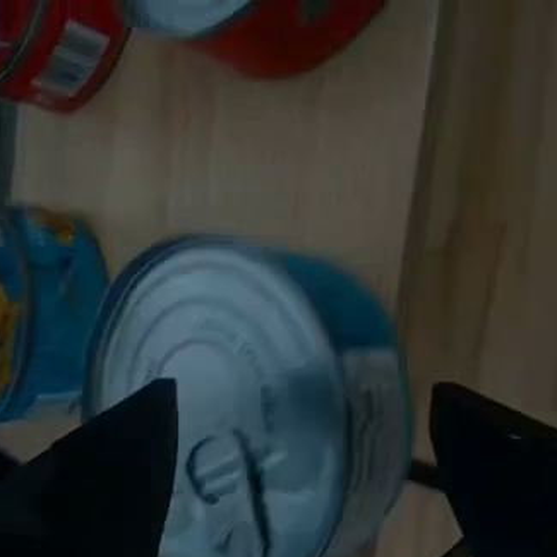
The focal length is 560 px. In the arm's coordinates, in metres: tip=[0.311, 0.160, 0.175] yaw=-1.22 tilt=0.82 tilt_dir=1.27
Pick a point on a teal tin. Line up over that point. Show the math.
Teal tin: pixel (261, 395)
Going straight down, the gripper lands at: (325, 409)
Gap right in the picture ≈ -0.014 m
Gap up in the picture ≈ 0.002 m
Picture right, in the arm's axes = (cos(yaw), sin(yaw)) = (cos(-1.22), sin(-1.22)) = (0.344, -0.939)
Picture up, in the arm's axes = (-sin(yaw), cos(yaw)) = (0.939, 0.344)
Move = gap right × picture right + gap up × picture up = -0.014 × (0.344, -0.939) + 0.002 × (0.939, 0.344) = (-0.003, 0.014) m
Goal = tip + move = (0.311, 0.160) + (-0.003, 0.014) = (0.308, 0.174) m
Distance to move = √((-0.003)² + 0.014²) = 0.014 m
Lined up to begin with (within 0.02 m)? 0.014 < 0.02, so yes
